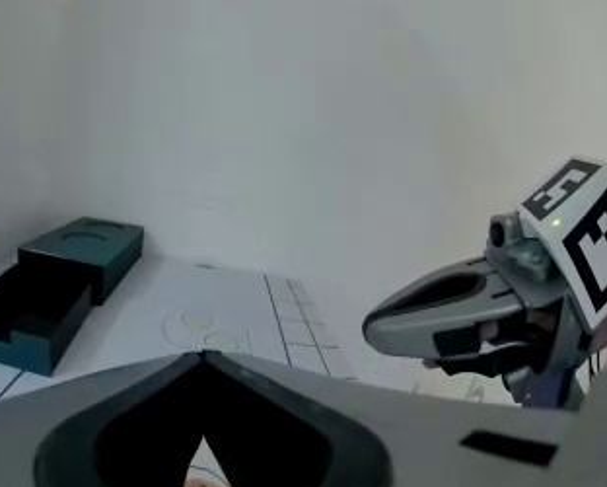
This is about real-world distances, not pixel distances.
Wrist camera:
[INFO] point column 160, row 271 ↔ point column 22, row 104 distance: 42.3 cm
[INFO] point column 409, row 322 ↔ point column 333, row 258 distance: 49.4 cm
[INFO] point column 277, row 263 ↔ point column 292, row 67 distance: 41.8 cm
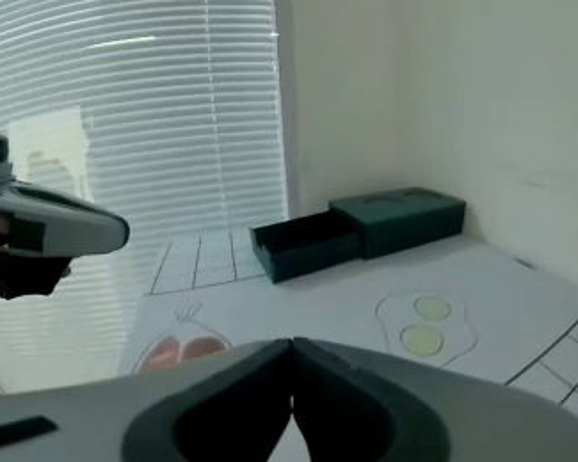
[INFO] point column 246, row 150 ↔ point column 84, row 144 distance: 37.0 cm
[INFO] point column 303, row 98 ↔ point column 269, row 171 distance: 18.6 cm
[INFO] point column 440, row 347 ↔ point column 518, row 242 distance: 27.3 cm
